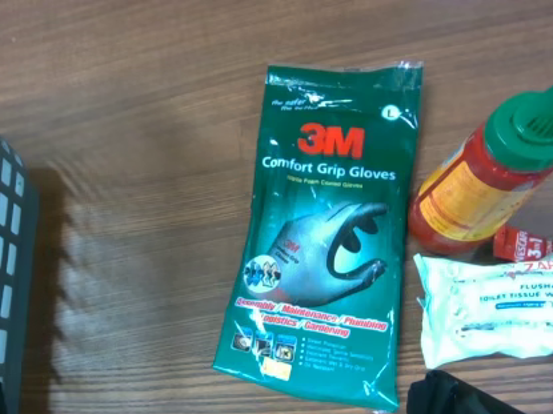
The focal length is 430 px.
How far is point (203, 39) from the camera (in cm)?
46.3
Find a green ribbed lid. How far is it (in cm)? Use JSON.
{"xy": [535, 127], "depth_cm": 21.0}
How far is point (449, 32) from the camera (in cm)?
41.1
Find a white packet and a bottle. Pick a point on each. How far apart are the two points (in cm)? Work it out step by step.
White packet: pixel (523, 310), depth: about 29.6 cm
Bottle: pixel (477, 188), depth: about 25.3 cm
Offset across the image: about 9.8 cm
Depth offset = 29.6 - 25.3 = 4.3 cm
Distance = sqrt(offset across the image^2 + depth offset^2) = sqrt(9.8^2 + 4.3^2) = 10.7 cm
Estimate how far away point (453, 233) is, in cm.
30.2
